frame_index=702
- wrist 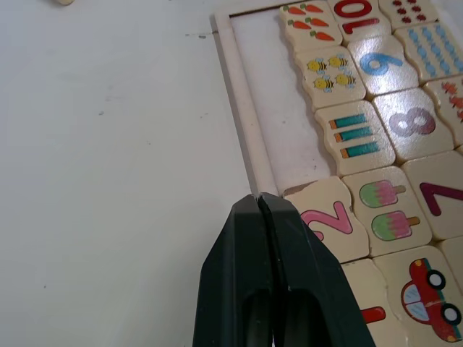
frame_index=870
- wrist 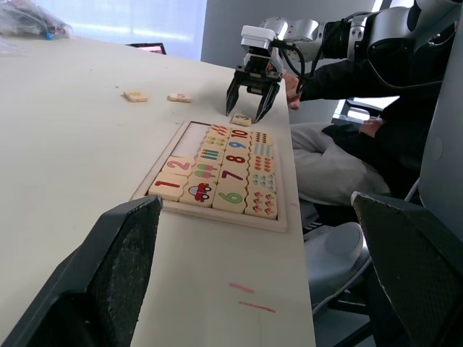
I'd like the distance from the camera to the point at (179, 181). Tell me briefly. I'd estimate 10.2 inches.
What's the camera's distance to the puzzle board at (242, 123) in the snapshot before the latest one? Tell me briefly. 5.6 inches.
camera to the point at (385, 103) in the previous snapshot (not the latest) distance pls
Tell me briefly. 5.4 inches, roughly.
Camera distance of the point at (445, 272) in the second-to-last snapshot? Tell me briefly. The depth is 4.3 inches.
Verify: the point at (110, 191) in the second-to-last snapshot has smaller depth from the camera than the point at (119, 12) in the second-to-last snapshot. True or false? True.
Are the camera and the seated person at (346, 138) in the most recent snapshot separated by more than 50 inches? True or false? False.
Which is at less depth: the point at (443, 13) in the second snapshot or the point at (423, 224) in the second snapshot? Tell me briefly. The point at (423, 224) in the second snapshot.
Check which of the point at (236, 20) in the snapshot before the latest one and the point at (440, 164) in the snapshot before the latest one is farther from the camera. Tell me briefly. That's the point at (236, 20) in the snapshot before the latest one.
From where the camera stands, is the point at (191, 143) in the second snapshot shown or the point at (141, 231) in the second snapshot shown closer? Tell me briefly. The point at (141, 231) in the second snapshot shown is closer.
